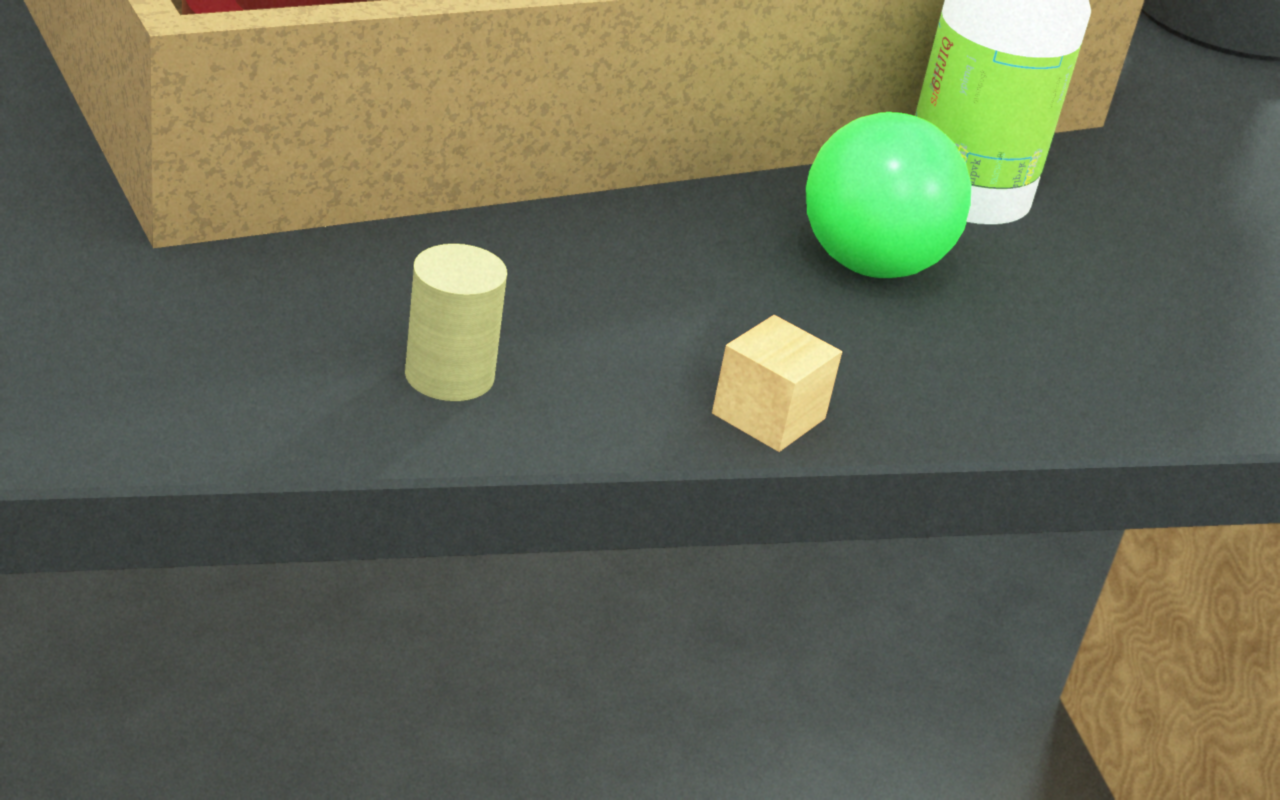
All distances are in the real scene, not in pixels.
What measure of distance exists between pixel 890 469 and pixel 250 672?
1029 mm

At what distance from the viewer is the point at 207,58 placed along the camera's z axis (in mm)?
567

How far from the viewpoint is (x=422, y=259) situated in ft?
1.784

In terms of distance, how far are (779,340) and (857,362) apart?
0.052 meters

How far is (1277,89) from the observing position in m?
0.833

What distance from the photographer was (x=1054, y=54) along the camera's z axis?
654mm

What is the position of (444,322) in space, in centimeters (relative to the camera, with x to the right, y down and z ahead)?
(-5.7, -2.3, 53.8)

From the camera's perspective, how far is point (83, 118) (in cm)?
65.8

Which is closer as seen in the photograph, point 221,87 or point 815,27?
point 221,87

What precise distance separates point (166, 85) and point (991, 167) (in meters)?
0.296

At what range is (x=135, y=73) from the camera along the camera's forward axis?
0.579 metres

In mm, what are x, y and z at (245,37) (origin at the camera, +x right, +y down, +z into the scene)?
(-122, -112, 569)

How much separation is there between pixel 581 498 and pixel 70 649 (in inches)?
41.59

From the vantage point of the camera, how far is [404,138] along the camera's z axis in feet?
2.025

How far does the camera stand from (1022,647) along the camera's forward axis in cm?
165.0

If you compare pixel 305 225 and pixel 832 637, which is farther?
pixel 832 637

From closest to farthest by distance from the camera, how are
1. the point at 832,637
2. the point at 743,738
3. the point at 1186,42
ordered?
the point at 1186,42
the point at 743,738
the point at 832,637
